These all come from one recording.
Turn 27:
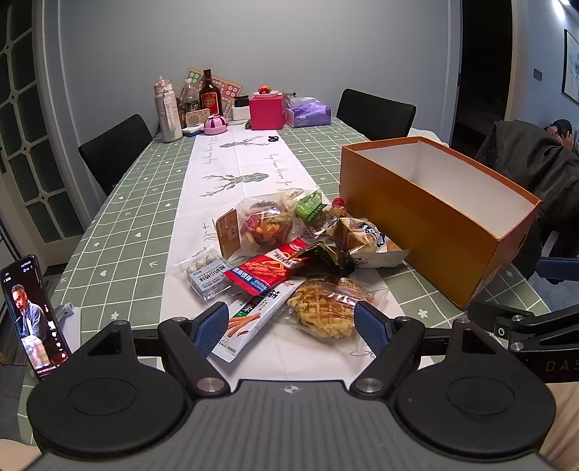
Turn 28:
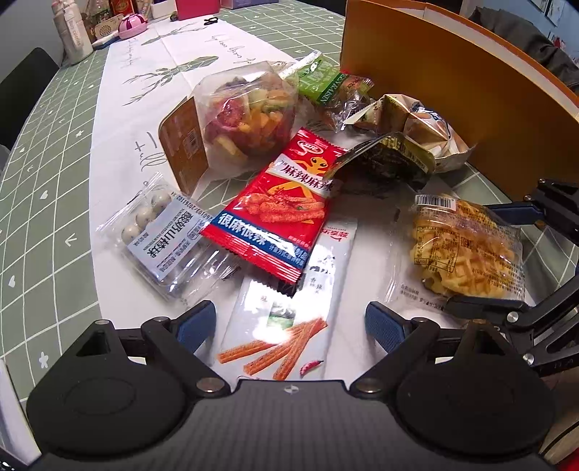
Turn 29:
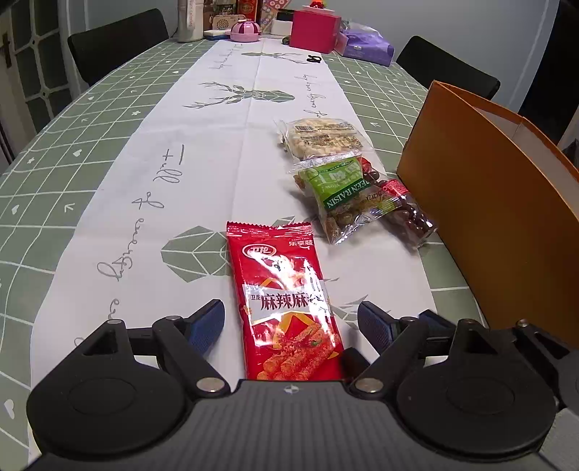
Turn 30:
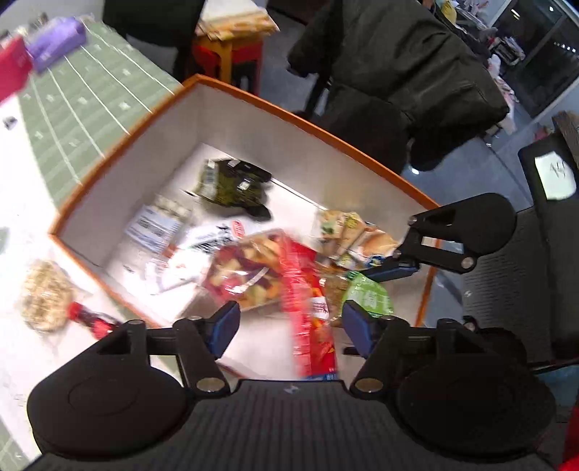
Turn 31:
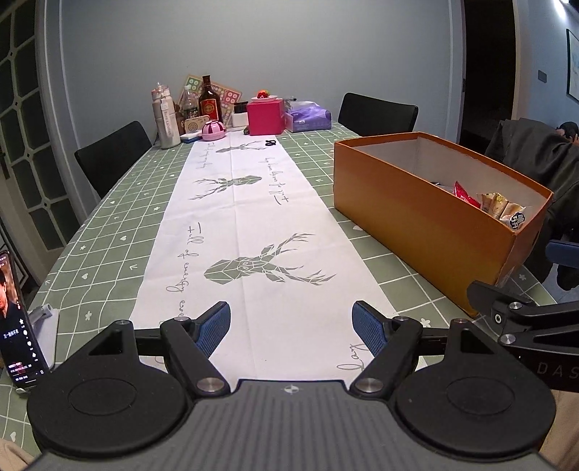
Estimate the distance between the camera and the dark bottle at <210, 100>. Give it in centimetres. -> 102.1
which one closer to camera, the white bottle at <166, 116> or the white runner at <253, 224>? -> white runner
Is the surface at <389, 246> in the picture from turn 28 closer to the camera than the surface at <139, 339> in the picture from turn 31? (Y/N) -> N
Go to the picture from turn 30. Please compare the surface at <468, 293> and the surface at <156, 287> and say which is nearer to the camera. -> surface at <468, 293>
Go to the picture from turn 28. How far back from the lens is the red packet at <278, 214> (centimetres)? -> 16.4
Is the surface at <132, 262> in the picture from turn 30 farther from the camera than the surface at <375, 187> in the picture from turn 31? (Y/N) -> N
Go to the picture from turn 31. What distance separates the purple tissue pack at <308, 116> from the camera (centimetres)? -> 88.2
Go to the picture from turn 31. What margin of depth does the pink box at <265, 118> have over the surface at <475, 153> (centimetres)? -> 50.9
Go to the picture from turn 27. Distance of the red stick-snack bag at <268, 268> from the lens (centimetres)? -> 34.0
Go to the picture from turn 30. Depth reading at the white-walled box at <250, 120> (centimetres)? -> 25.7
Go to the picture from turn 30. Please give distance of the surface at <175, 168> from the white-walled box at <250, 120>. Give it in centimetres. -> 11.4
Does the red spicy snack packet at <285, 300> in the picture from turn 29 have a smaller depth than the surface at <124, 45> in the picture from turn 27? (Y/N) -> Y
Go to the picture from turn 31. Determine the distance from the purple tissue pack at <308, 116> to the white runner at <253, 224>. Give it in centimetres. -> 63.1
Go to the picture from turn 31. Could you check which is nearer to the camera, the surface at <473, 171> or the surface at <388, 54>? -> surface at <473, 171>
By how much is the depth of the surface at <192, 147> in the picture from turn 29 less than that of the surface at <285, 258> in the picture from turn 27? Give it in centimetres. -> 10.3
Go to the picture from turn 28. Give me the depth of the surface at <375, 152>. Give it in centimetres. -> 16.0
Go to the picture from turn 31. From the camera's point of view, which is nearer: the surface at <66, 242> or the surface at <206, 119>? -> surface at <206, 119>
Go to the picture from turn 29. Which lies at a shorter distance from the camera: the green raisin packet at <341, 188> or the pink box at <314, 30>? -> green raisin packet
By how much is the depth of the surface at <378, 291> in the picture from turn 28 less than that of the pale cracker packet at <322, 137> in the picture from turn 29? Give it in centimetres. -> 9.8
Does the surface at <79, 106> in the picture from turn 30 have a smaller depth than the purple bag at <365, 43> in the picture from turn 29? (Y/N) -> Y
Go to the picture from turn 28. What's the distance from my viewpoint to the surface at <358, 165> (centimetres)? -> 18.0
